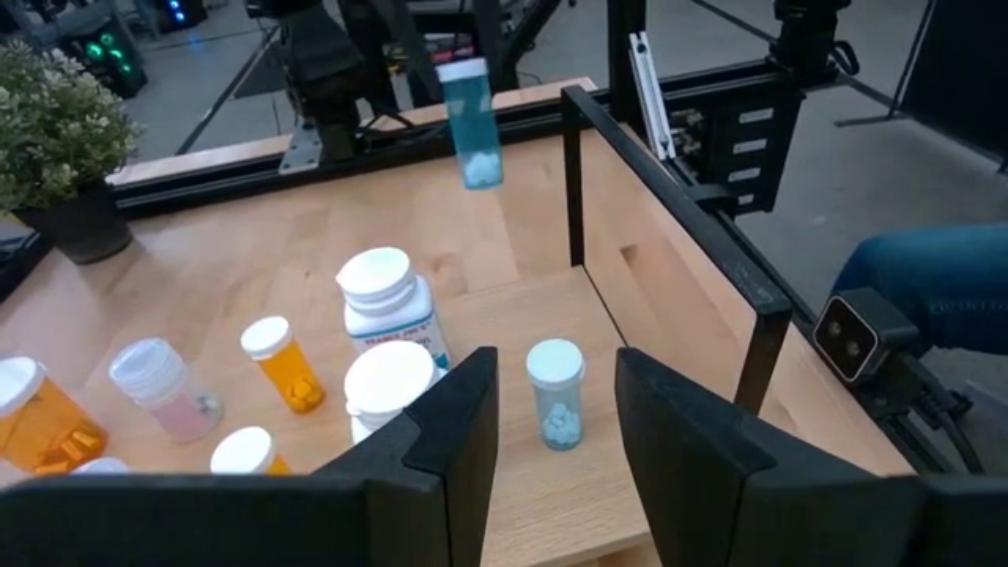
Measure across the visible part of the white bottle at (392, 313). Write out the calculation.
Real span ≈ 4.8 cm
Edge pixels: (345, 327), (431, 302)
Span in pixels = √((431 - 345)² + (327 - 302)²) = 90 px
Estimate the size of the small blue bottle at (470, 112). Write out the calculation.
Real span ≈ 6.2 cm
Edge pixels: (461, 62), (484, 188)
Span in pixels = √((484 - 461)² + (188 - 62)²) = 128 px
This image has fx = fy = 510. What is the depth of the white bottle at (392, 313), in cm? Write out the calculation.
Distance from the camera = focal length × real span / span in pixels = 510 × 4.8 / 90 = 27.2 cm
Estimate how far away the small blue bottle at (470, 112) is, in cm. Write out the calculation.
Distance from the camera = focal length × real span / span in pixels = 510 × 6.2 / 128 = 24.7 cm
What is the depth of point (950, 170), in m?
2.064
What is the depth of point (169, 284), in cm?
52.1
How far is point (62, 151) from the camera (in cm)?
47.6
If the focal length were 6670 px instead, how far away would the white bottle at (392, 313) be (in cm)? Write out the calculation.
Distance from the camera = focal length × real span / span in pixels = 6670 × 4.8 / 90 = 355.7 cm
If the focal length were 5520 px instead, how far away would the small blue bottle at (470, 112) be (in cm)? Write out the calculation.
Distance from the camera = focal length × real span / span in pixels = 5520 × 6.2 / 128 = 267.4 cm
